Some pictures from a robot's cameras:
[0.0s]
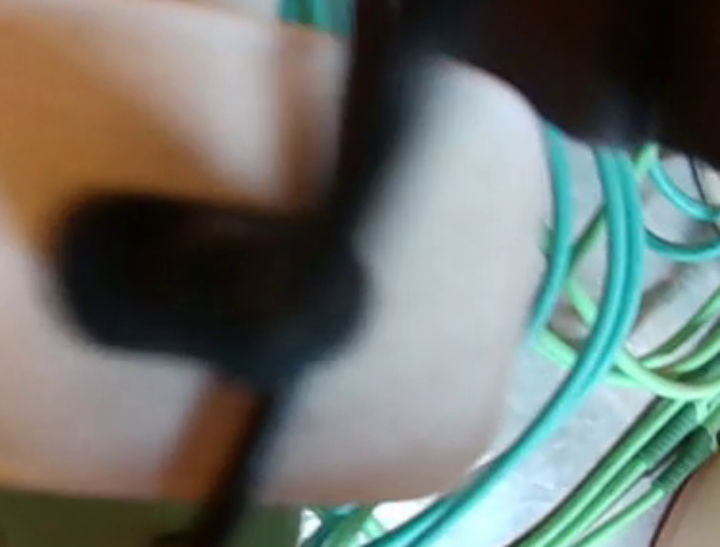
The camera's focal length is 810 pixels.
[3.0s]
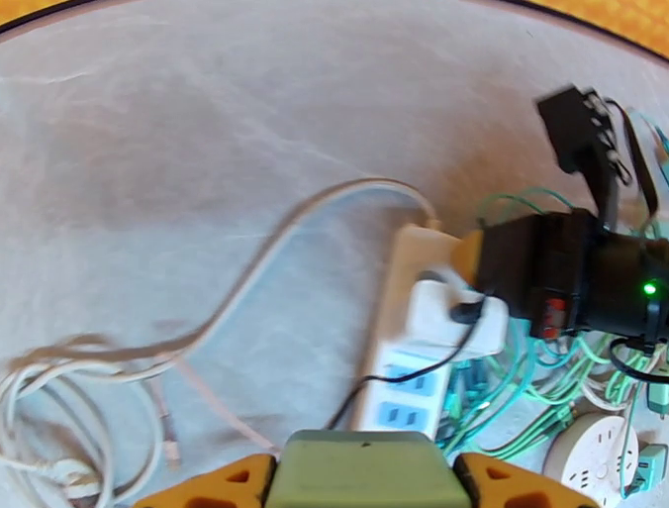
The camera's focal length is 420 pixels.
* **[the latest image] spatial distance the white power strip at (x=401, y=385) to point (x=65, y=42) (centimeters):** 43.1
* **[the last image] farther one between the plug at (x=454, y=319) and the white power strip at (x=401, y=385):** white power strip
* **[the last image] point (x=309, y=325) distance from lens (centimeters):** 27.9
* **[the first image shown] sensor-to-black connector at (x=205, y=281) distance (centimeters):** 5.0
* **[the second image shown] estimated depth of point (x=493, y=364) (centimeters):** 27.2
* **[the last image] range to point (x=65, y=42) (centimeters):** 29.9
